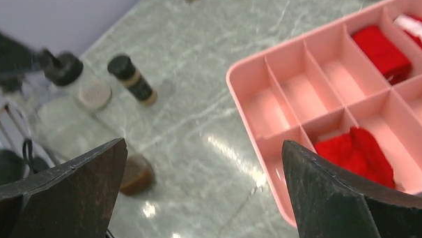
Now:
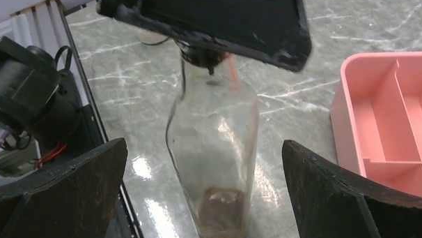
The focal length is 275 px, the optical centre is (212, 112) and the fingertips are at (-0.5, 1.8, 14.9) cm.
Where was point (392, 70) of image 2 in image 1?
[265, 64]
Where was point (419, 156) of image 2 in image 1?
[297, 122]
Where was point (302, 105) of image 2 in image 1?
[223, 112]
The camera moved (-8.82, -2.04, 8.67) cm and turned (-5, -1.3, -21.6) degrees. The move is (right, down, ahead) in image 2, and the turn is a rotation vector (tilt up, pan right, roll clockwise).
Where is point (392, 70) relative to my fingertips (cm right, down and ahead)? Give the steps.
In image 1: (265, 64)
Lens distortion: small
Corrected for the turn = (265, 64) rotated by (5, 1.3, 21.6) degrees = (291, 64)
Disparity in x = 291 - 392 = -101 px
Pixels from centre = 291 - 212 = 79 px
Depth = (focal length · move right - pixels from centre · move ahead) / disparity = (275 · (-8.82) - 79 · 8.67) / (-101) = (-2425.5 - 684.93) / (-101) = -3110.43 / (-101) = 30.8 cm
Right of the camera ≈ 20.4 cm
Down from the camera ≈ -4.8 cm
Offset = (right, down, depth) - fingertips = (20.4, -4.8, 30.8) - (-0.5, 1.8, 14.9) = (20.9, -6.6, 15.9) cm
Would closing now pinch that exact spot? no
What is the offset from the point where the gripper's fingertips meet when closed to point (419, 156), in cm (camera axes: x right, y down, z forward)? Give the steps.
In image 1: (297, 122)
Lens distortion: small
Corrected for the turn = (297, 122) rotated by (5, 1.3, 21.6) degrees = (298, 130)
Disparity in x = 298 - 419 = -121 px
Pixels from centre = 298 - 212 = 86 px
Depth = (focal length · move right - pixels from centre · move ahead) / disparity = (275 · (-8.82) - 86 · 8.67) / (-121) = (-2425.5 - 745.62) / (-121) = -3171.12 / (-121) = 26.2 cm
Right of the camera ≈ 20.0 cm
Down from the camera ≈ 4.3 cm
Offset = (right, down, depth) - fingertips = (20.0, 4.3, 26.2) - (-0.5, 1.8, 14.9) = (20.5, 2.5, 11.3) cm
Would closing now pinch that exact spot? no
